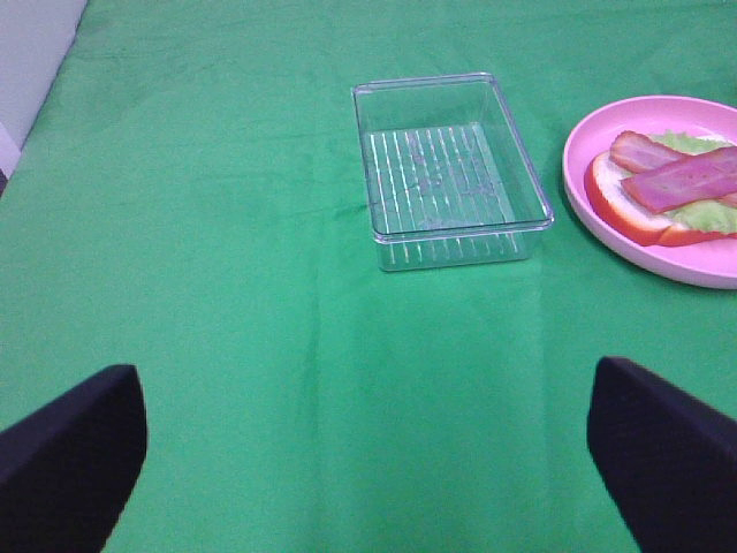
Prompt: Which way is the bacon seen at (689,179) from the fingertips, left or right, and how far?
A: left: 26.5 centimetres B: right: 26.5 centimetres
Response: B

Prompt: Along the approach direction, how far must the gripper still advance to reach the bacon seen at (689,179)?
A: 34.6 centimetres B: 21.6 centimetres
Response: A

